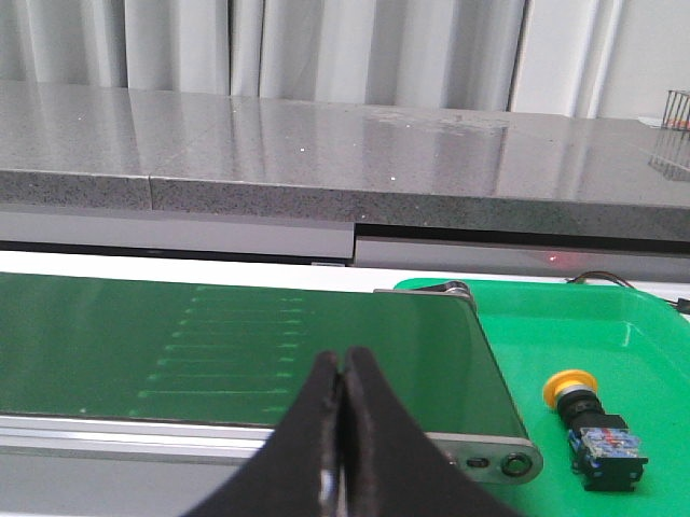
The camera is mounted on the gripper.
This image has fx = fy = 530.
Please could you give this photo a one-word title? Workbench
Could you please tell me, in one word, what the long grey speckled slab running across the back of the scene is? Countertop
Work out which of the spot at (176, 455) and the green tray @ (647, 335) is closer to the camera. spot at (176, 455)
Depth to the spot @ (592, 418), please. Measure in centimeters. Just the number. 34.9
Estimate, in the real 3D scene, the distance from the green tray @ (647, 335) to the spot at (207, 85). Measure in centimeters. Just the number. 94.1
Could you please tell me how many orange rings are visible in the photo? There is one orange ring visible.
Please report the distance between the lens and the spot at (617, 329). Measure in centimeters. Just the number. 51.3
